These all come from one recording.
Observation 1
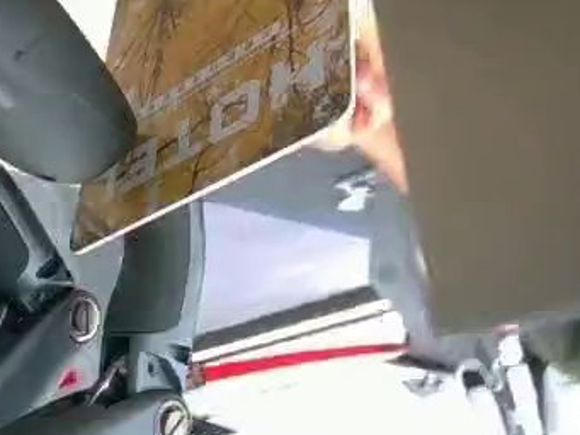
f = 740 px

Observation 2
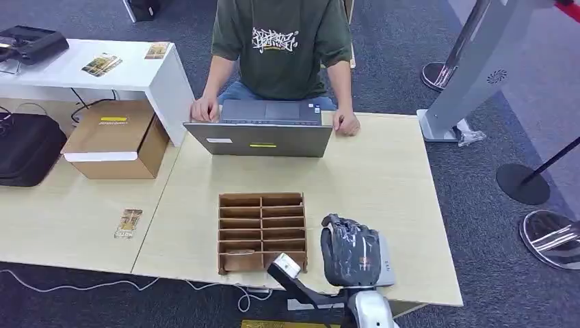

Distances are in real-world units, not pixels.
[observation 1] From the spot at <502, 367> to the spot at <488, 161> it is 1.851 m.
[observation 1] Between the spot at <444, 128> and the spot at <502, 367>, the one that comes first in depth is the spot at <444, 128>.
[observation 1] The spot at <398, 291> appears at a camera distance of 3.469 m.
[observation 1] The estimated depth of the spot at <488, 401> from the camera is 2.120 m.
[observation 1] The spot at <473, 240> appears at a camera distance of 0.349 m.
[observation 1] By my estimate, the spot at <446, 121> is 0.376 m from the camera.
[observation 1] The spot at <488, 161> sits 0.359 m from the camera.
